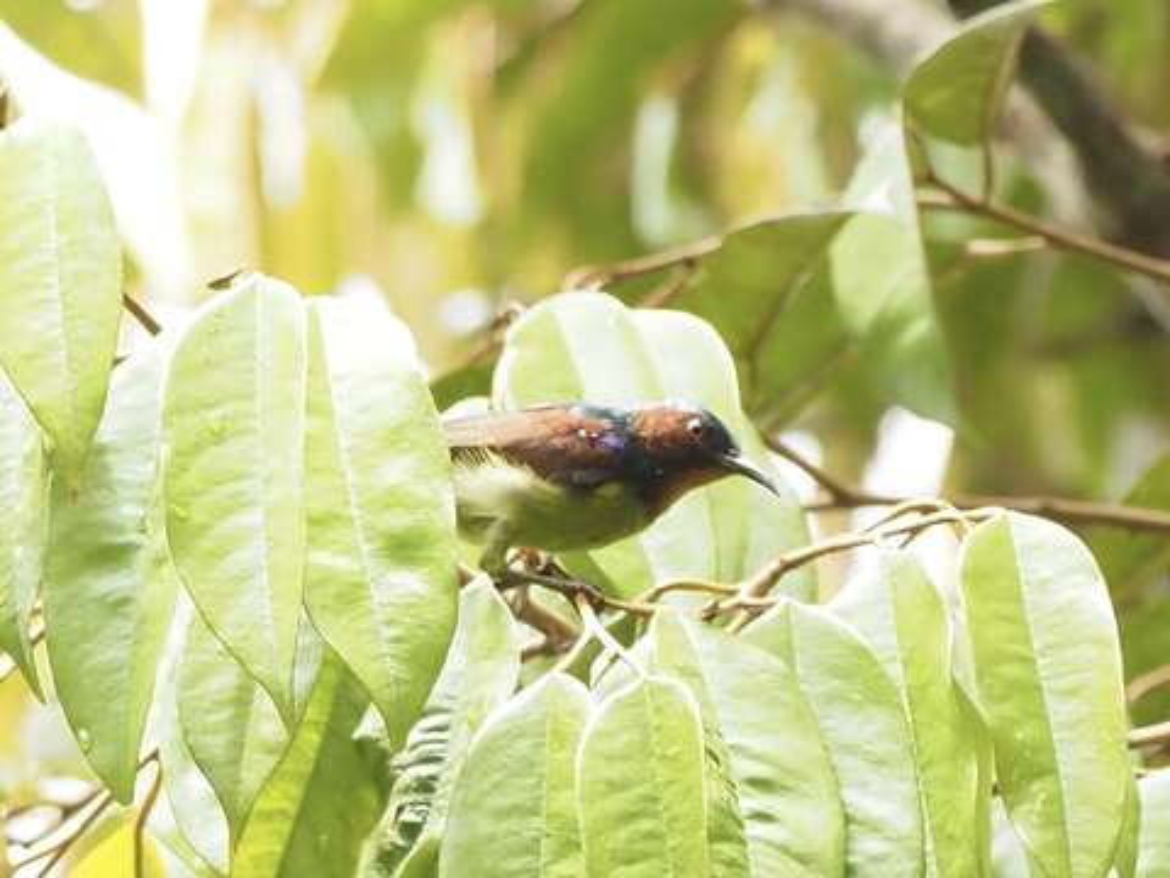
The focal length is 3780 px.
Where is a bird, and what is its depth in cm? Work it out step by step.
Position in the image: (581, 471)
Edges: (454, 491), (739, 449)
Size in pixels = √((739 - 454)² + (491 - 449)²) = 288 px
True size ≈ 7.8 cm
Distance = focal length × true size / size in pixels = 3780 × 7.8 / 288 = 102.4 cm
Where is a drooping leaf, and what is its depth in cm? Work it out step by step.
Position in the image: (113, 581)
Edges: (103, 781), (132, 357)
Size in pixels = √((132 - 103)² + (781 - 357)²) = 425 px
True size ≈ 10.1 cm
Distance = focal length × true size / size in pixels = 3780 × 10.1 / 425 = 89.8 cm
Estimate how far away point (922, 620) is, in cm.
92.1
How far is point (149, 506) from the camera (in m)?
0.903
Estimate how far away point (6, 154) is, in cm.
91.4
